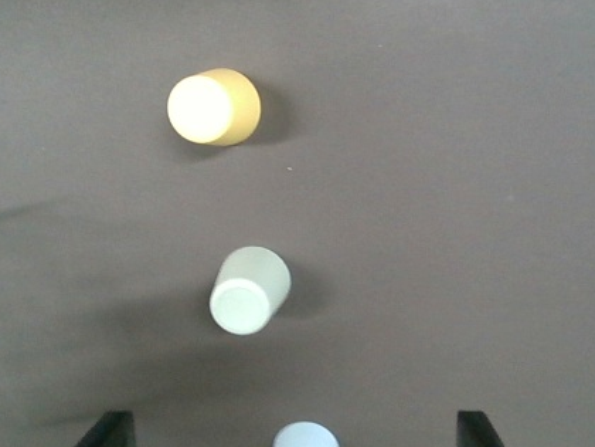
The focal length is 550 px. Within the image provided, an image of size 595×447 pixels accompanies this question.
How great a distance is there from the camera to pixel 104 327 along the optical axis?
624 mm

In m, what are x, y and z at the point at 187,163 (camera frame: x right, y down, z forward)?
(-0.113, -0.061, 0.576)

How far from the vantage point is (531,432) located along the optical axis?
0.61m

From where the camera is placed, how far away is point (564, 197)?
55.1 cm

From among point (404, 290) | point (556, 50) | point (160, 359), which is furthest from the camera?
point (160, 359)

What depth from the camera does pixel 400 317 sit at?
1.951ft

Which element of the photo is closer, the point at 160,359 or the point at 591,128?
the point at 591,128

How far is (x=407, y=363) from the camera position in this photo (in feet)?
1.99

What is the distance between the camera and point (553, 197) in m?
0.55

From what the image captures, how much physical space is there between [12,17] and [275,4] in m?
0.26

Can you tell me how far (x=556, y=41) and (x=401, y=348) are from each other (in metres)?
0.35

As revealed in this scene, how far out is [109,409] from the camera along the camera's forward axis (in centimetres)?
64.7

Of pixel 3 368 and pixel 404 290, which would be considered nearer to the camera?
pixel 404 290

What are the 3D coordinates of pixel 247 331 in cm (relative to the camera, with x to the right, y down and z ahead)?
(-4.7, 10.2, 51.8)

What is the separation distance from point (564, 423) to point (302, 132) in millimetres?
443

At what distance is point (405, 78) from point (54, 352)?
0.49m

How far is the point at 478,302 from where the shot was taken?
22.97 inches

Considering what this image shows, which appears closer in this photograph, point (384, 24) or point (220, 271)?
point (384, 24)

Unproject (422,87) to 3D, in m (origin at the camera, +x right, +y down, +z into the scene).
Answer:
(0.124, -0.134, 0.539)

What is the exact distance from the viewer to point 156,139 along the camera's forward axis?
57.2 centimetres

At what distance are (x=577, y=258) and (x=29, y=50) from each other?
60.2 centimetres

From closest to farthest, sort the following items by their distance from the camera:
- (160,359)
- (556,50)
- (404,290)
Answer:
(556,50) < (404,290) < (160,359)

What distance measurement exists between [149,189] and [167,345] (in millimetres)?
178
